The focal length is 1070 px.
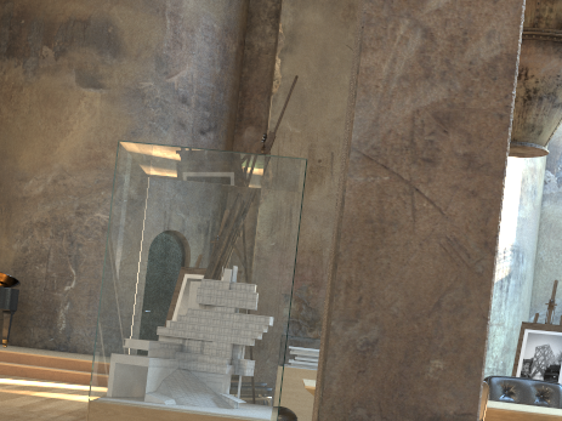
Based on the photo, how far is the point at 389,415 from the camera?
4.15 m

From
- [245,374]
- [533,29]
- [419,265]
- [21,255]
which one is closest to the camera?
[419,265]

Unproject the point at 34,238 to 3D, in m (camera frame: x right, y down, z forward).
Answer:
(-4.15, 0.46, 17.77)

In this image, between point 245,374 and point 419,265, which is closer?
point 419,265

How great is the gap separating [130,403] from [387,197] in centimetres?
2782

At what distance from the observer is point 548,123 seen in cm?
1355

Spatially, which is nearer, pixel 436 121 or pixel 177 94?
pixel 436 121

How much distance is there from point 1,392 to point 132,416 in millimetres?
9134

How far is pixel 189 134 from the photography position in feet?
61.3

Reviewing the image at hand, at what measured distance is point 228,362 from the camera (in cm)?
3148

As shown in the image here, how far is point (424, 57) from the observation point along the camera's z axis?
4316 millimetres

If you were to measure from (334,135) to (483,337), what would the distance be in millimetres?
7275

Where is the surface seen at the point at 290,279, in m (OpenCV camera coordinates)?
(0.52, 3.82, 58.78)

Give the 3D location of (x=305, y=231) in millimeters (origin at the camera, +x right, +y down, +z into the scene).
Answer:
(248, 222, 11222)

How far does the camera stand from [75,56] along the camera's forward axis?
18.1 metres

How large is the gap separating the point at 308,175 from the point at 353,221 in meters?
7.06

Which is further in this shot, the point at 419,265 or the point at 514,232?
the point at 514,232

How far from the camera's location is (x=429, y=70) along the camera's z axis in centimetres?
431

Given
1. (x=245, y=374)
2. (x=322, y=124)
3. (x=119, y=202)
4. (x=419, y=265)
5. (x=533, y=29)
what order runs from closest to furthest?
1. (x=419, y=265)
2. (x=322, y=124)
3. (x=533, y=29)
4. (x=245, y=374)
5. (x=119, y=202)

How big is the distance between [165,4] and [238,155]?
93.0 feet

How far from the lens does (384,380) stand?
4.16 meters

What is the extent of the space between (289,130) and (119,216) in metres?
34.8

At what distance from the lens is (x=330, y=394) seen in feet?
13.6
